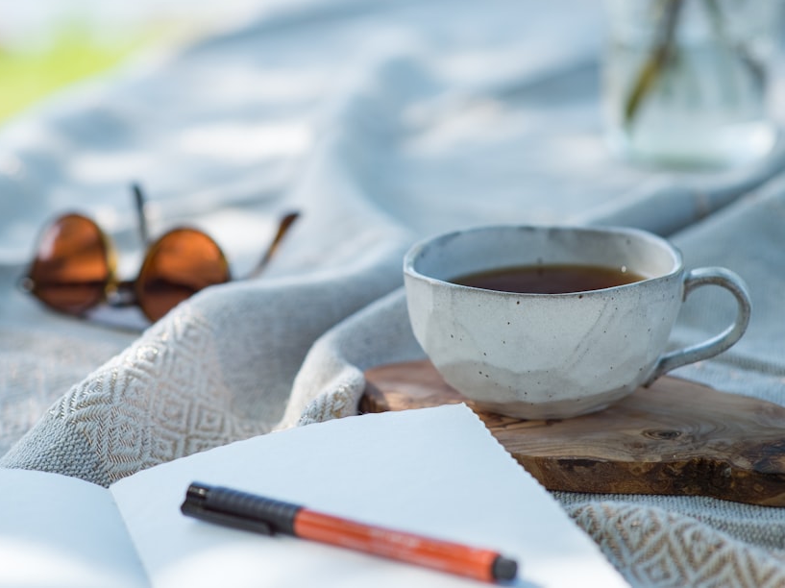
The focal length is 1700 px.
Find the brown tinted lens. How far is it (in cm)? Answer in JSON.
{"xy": [70, 265], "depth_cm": 91.1}
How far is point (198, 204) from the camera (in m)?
1.10
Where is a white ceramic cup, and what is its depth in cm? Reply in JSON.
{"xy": [557, 327], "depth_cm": 63.7}
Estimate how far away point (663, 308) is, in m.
0.65
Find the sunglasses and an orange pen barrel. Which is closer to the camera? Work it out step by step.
Sunglasses: at (157, 281), depth ≈ 86.8 cm
Orange pen barrel: at (404, 547), depth ≈ 54.7 cm
Compare the depths: 54.7 < 86.8
Closer: orange pen barrel
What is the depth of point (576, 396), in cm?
65.2
